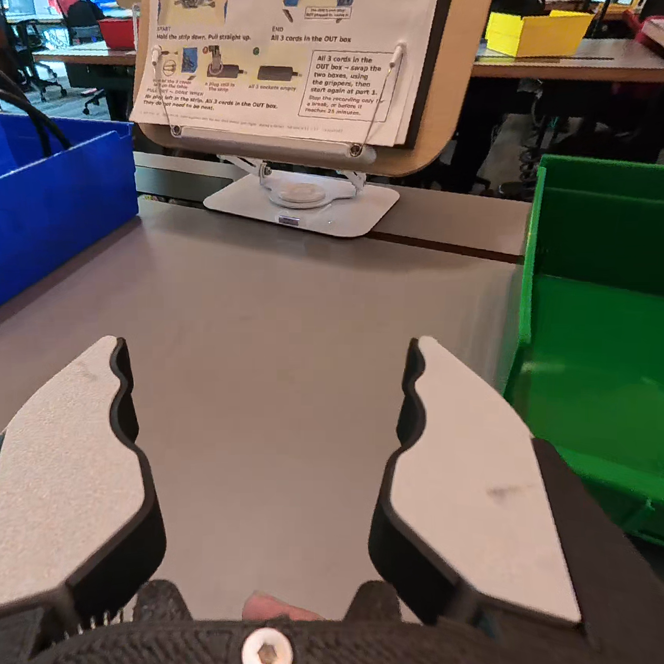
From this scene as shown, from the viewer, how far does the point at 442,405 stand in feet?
0.327

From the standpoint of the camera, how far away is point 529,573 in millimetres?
66

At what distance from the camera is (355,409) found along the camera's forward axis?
11.38 inches

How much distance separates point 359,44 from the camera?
0.406 metres

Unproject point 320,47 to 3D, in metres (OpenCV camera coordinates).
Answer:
(-0.018, -0.257, 0.413)

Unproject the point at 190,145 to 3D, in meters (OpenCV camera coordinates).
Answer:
(-0.158, -0.197, 0.452)

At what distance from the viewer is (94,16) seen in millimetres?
3678

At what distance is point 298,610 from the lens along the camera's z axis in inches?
7.30

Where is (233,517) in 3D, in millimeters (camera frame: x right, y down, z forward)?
(-56, 102, 217)

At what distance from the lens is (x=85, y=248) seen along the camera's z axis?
44.3 cm

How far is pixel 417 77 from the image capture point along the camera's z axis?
39.9 cm

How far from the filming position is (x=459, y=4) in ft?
1.278
